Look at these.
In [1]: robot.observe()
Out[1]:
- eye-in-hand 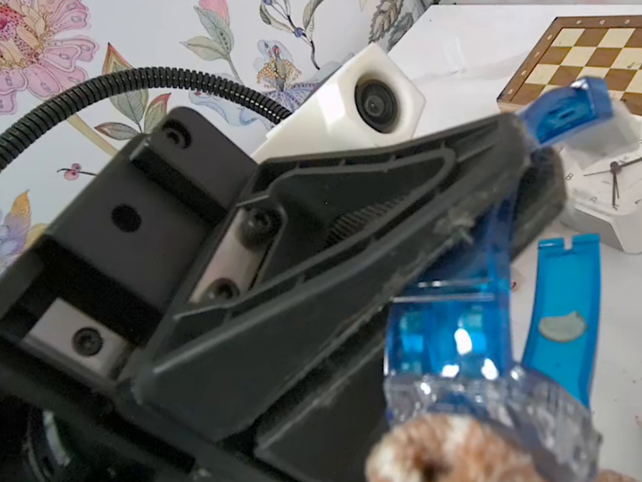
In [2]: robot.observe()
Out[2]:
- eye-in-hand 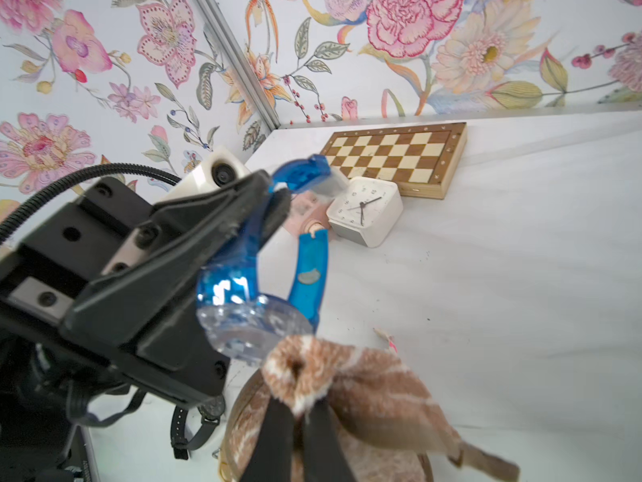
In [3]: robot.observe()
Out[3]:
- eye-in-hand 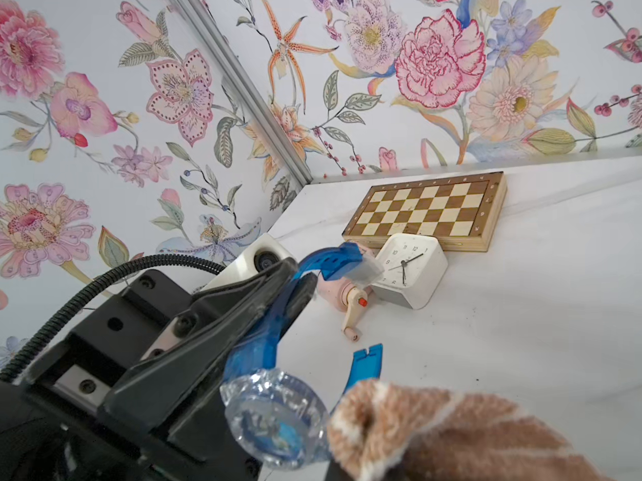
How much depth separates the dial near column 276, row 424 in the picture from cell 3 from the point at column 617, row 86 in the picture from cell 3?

Approximately 0.286 m.

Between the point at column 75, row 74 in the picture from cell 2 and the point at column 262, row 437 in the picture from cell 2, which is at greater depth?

It's the point at column 75, row 74 in the picture from cell 2.

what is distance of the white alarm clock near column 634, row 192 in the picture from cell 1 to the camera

I'd say 0.322 m.

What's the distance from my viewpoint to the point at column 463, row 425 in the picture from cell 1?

0.078 m.

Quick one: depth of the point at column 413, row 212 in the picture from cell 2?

Depth: 0.397 m.

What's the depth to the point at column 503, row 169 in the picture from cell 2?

The camera is 0.380 m from the point at column 503, row 169 in the picture from cell 2.

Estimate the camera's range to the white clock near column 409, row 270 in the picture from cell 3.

0.431 m or so.

